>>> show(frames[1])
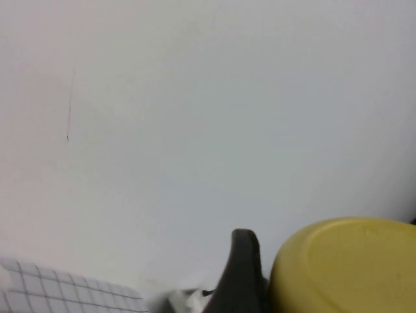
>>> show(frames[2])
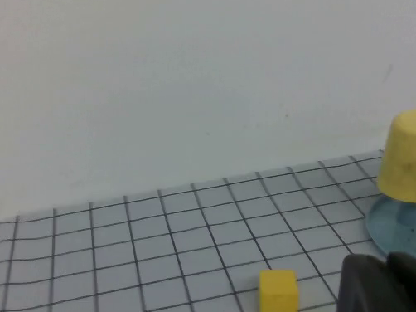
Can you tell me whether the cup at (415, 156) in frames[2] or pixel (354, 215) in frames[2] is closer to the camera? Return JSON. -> {"answer": "cup at (415, 156) in frames[2]"}
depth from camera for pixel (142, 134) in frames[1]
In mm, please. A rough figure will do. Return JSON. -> {"answer_mm": 734}
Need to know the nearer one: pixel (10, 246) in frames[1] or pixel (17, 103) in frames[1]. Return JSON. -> {"answer": "pixel (17, 103) in frames[1]"}
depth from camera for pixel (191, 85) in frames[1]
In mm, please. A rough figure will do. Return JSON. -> {"answer_mm": 724}
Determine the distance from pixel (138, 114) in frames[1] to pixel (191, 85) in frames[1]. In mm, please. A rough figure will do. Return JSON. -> {"answer_mm": 111}
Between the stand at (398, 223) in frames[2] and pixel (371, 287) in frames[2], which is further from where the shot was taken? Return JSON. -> {"answer": "stand at (398, 223) in frames[2]"}
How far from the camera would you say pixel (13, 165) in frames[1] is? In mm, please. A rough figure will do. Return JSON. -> {"answer_mm": 626}
